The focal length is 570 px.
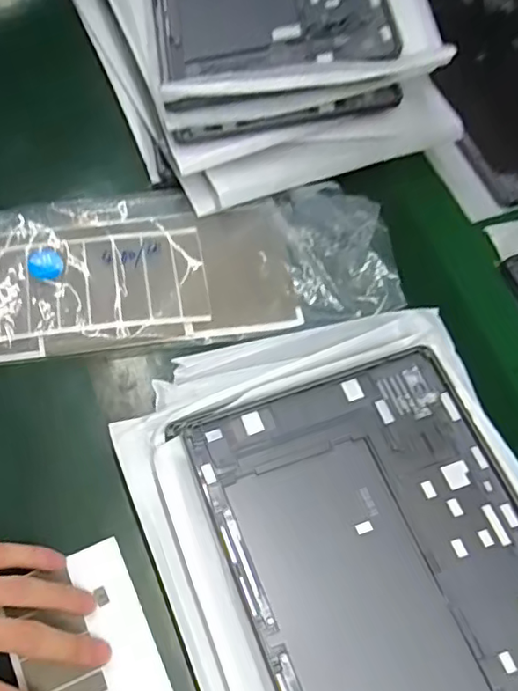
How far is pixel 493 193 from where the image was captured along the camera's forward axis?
0.516m

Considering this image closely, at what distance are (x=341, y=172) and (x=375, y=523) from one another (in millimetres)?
263

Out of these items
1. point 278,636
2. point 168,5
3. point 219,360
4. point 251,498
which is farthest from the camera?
point 168,5

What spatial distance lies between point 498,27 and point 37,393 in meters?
0.571

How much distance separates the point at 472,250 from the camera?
0.486 meters

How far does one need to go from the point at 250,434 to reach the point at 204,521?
0.199 feet

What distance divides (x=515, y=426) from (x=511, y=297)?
0.103 metres

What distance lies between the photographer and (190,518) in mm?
320

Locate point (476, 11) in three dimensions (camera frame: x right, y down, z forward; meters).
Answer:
(0.205, -0.329, 0.642)

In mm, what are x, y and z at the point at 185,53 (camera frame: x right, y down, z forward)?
(-62, -223, 452)

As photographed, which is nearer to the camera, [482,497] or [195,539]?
[195,539]

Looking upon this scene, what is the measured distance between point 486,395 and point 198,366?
0.204m

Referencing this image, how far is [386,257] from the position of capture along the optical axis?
0.446 m

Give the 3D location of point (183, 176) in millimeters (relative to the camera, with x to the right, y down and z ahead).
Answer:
(-61, -124, 432)

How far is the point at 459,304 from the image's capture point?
1.507ft

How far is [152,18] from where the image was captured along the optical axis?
46.6 cm

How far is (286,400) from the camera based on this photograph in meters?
0.365

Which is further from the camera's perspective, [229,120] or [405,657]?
[229,120]

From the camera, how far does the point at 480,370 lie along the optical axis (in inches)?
17.48

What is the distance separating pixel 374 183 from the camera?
471 mm

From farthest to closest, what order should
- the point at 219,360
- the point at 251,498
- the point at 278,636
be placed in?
the point at 219,360, the point at 251,498, the point at 278,636

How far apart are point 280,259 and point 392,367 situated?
11.3 centimetres

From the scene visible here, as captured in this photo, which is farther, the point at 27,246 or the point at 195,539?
the point at 27,246
